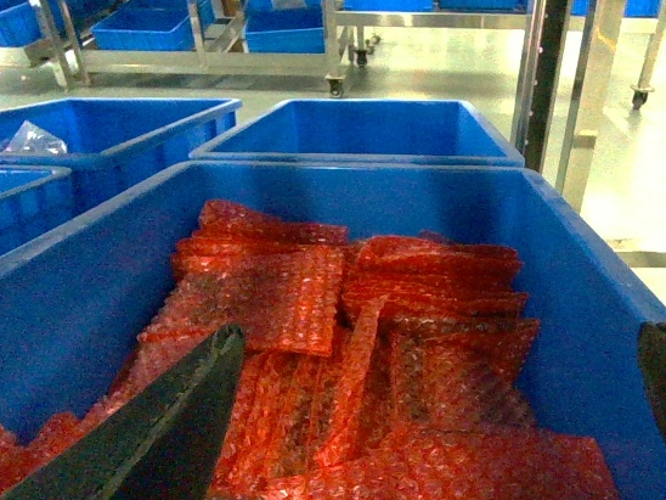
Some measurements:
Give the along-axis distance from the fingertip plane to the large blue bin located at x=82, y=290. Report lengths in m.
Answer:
0.176 m from the fingertips.
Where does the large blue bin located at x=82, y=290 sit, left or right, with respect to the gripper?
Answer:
Looks like left.
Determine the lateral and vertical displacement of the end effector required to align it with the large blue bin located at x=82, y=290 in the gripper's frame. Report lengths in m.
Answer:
You'd move 0.214 m left and 0.119 m down.
